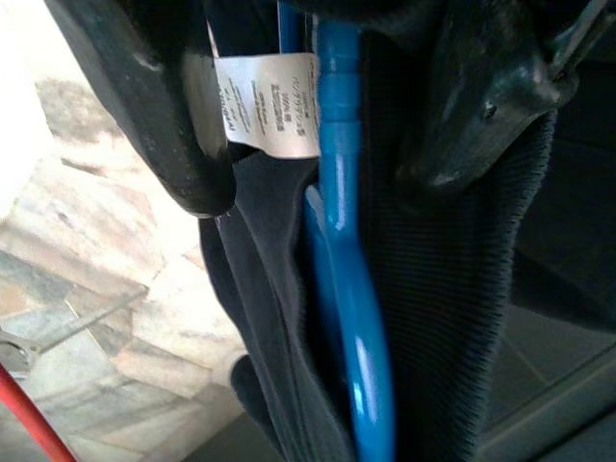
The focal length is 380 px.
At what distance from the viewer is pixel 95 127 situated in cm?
71.8

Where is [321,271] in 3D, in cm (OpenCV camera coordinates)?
(0.4, 0.8, 9.1)

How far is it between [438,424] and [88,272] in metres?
0.960

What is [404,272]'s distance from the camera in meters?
0.092

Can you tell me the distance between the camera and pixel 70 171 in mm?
758

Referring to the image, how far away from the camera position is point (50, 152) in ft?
2.382

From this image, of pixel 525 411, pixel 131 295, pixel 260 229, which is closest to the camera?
pixel 260 229

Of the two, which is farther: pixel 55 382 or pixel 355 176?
pixel 55 382

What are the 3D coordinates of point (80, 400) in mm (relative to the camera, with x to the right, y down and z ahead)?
(-620, 451, 1049)

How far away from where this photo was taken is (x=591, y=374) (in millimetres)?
568

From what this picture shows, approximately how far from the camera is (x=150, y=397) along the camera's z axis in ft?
3.770

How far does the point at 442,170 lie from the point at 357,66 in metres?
0.027

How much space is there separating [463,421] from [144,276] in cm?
96.1

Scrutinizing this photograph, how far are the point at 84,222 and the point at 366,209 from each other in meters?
0.876

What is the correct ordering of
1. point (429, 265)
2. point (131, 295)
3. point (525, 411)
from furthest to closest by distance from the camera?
point (131, 295) → point (525, 411) → point (429, 265)

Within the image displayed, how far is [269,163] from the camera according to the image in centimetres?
11.1

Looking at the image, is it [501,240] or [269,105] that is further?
[269,105]

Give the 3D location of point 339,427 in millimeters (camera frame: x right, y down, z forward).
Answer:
(7, 41, 81)

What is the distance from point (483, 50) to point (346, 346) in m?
0.058

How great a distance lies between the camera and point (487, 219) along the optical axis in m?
0.076

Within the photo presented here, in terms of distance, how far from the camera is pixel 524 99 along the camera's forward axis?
0.057 metres

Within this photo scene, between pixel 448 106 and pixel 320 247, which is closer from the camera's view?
pixel 448 106

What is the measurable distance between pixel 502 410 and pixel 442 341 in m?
0.659
